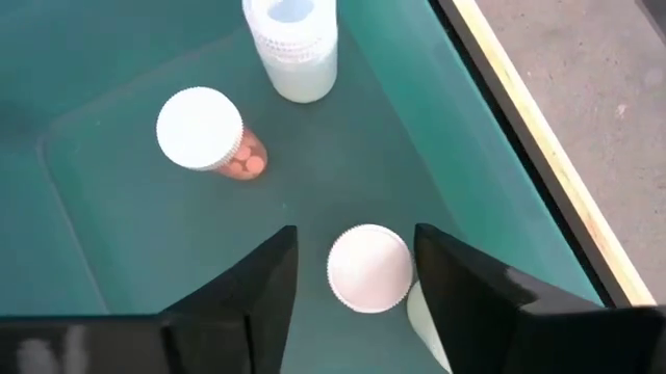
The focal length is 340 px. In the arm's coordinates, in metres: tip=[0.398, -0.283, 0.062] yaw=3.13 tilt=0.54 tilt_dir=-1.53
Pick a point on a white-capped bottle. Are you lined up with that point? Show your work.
White-capped bottle: pixel (368, 267)
Where the gripper would land: (363, 241)
Gap right in the image ≈ 0.001 m
Gap up in the image ≈ -0.008 m
Image right, in the arm's axes = (cos(yaw), sin(yaw)) = (cos(3.13), sin(3.13)) = (-1.000, 0.012)
Image up, in the arm's axes = (-sin(yaw), cos(yaw)) = (-0.012, -1.000)
Move = gap right × image right + gap up × image up = 0.001 × (-1.000, 0.012) + (-0.008) × (-0.012, -1.000) = (-0.001, 0.008) m
Goal = tip + move = (0.398, -0.283) + (-0.001, 0.008) = (0.397, -0.275) m
Length of the move = √((-0.001)² + 0.008²) = 0.008 m
Lined up (within 0.02 m)? 0.008 < 0.02, so yes
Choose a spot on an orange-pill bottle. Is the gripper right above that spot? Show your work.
Orange-pill bottle: pixel (208, 132)
Where the gripper would land: (363, 241)
Gap right in the image ≈ -0.050 m
Gap up in the image ≈ 0.034 m
Image right, in the arm's axes = (cos(yaw), sin(yaw)) = (cos(3.13), sin(3.13)) = (-1.000, 0.012)
Image up, in the arm's axes = (-sin(yaw), cos(yaw)) = (-0.012, -1.000)
Move = gap right × image right + gap up × image up = -0.050 × (-1.000, 0.012) + 0.034 × (-0.012, -1.000) = (0.050, -0.035) m
Goal = tip + move = (0.398, -0.283) + (0.050, -0.035) = (0.448, -0.318) m
Length of the move = √(0.050² + (-0.035)²) = 0.061 m
Lined up (within 0.02 m)? 0.061 ≥ 0.02, so no
